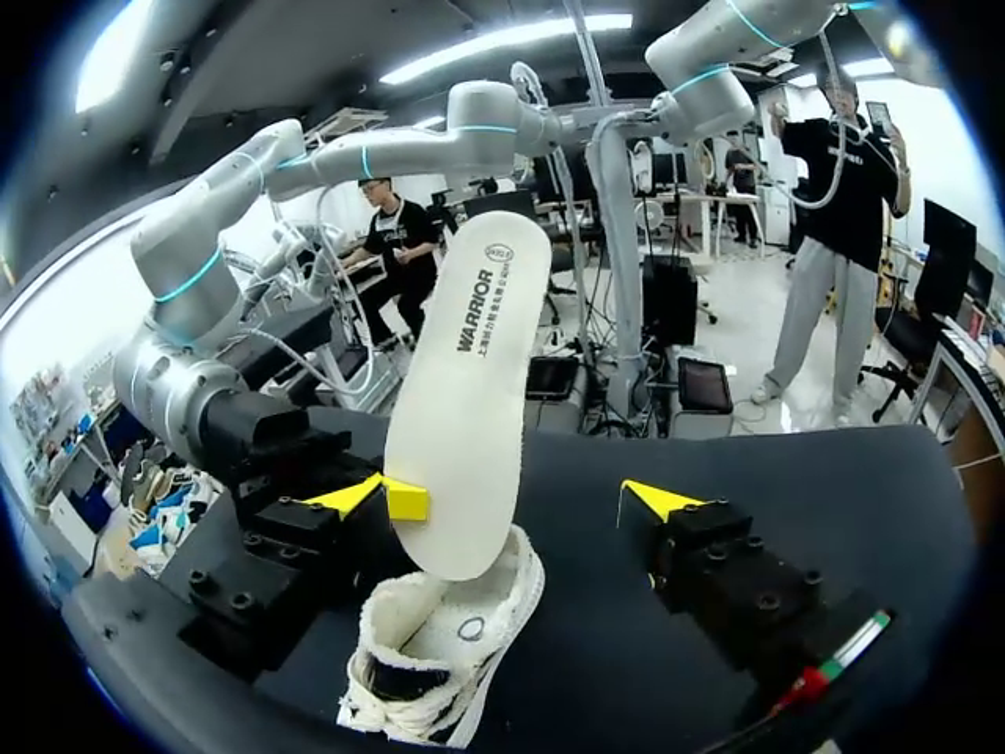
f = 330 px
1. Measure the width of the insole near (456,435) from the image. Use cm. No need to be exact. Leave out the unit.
7
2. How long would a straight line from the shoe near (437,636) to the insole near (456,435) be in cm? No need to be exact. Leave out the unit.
17
